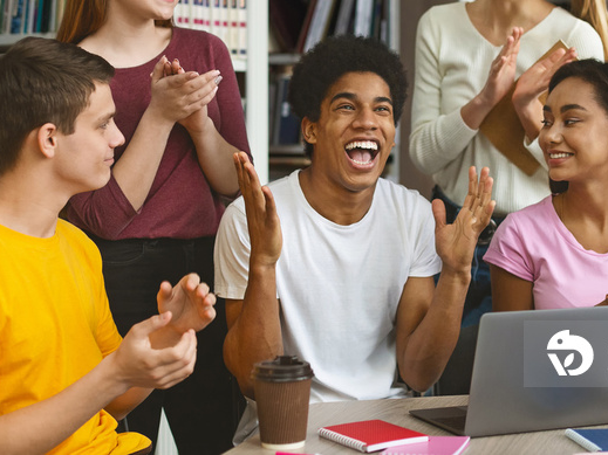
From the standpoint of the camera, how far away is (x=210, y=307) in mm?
1260

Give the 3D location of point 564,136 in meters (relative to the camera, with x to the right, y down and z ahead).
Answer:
(0.60, -0.21, 1.94)

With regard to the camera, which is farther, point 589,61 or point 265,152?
point 265,152

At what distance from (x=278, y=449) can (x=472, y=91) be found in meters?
1.34

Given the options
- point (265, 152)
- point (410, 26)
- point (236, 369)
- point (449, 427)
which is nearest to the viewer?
point (449, 427)

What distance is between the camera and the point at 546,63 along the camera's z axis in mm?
2069

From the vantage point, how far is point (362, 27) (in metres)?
3.73

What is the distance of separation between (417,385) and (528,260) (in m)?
0.42

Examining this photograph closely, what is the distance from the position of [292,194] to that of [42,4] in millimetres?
1354

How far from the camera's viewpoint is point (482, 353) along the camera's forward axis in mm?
1240

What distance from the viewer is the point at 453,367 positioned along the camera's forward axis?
1.85m

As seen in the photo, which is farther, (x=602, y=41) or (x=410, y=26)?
(x=410, y=26)

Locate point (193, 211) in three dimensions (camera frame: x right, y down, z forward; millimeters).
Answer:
(-257, -38, 1995)

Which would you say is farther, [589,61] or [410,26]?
[410,26]

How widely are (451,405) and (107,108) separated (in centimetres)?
80

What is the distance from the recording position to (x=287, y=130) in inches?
146

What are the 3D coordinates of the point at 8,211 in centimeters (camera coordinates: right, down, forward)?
(-48, -3, 140)

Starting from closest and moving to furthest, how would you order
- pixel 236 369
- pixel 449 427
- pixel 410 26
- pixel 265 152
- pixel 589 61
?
pixel 449 427 < pixel 236 369 < pixel 589 61 < pixel 265 152 < pixel 410 26

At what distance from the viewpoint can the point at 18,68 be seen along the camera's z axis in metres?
1.45

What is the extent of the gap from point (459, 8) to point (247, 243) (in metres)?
1.02

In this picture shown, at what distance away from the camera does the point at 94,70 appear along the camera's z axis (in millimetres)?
1514

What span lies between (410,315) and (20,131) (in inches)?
33.4

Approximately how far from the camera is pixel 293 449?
1.24 metres
